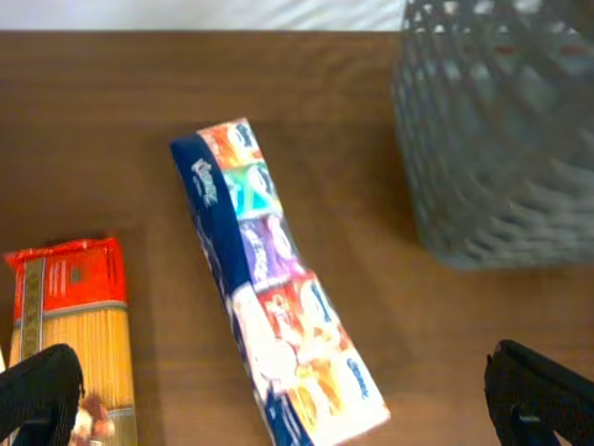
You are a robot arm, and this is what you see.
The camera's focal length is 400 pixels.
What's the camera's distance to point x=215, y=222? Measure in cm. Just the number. 30
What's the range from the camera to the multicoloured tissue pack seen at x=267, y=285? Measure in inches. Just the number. 11
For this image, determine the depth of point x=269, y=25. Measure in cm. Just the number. 50
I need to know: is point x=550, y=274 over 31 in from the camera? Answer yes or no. no
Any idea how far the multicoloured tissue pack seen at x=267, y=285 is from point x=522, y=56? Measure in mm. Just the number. 196
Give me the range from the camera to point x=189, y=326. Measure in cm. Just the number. 33
